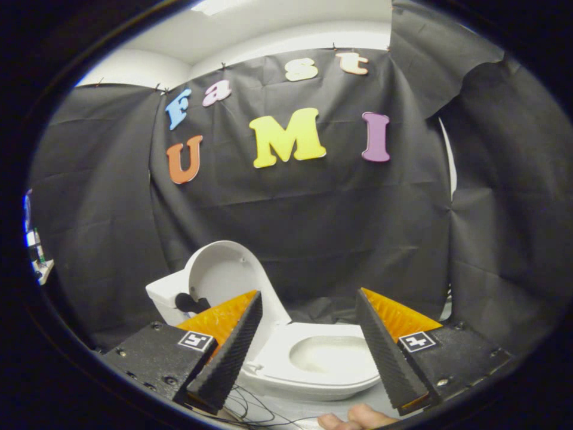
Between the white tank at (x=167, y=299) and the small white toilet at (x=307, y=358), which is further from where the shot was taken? The small white toilet.
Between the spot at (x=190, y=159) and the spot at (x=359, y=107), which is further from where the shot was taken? The spot at (x=190, y=159).
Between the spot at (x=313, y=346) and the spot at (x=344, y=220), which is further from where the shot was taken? The spot at (x=344, y=220).
